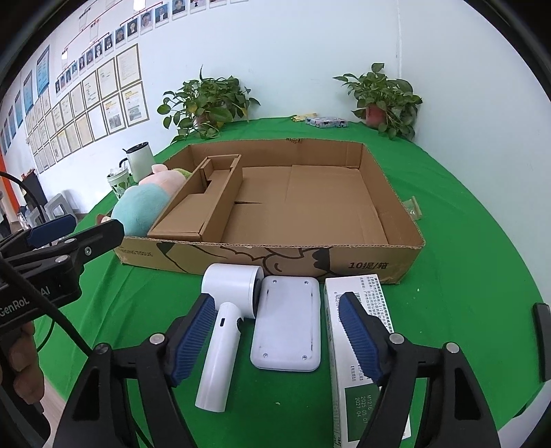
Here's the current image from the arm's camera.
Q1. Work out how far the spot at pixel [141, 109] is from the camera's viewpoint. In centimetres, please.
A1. 128.5 cm

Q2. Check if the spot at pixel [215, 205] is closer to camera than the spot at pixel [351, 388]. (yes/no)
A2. No

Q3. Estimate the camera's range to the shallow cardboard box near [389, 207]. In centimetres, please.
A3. 34.3 cm

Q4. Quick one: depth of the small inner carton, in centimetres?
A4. 32.4 cm

